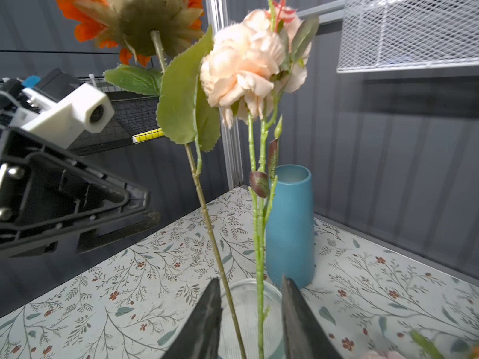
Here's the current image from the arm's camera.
Moving straight from the camera at a steady speed, which of the stem seen at (188, 148) or the blue cylinder vase seen at (289, 258) would be reached sooner? Answer: The stem
If a second camera were placed far out along the first camera's view direction, facing back at it, which object would it see as closer, the stem seen at (188, 148) or the blue cylinder vase seen at (289, 258)? Answer: The blue cylinder vase
Suppose the robot is aiming for the stem seen at (188, 148) but is positioned above the blue cylinder vase seen at (289, 258) by mistake. To fix this, should it move right or left? Answer: Left
Mirror the photo across its vertical centre line. From the blue cylinder vase seen at (289, 258), which way is the stem seen at (188, 148) now, left or right? Answer: Right
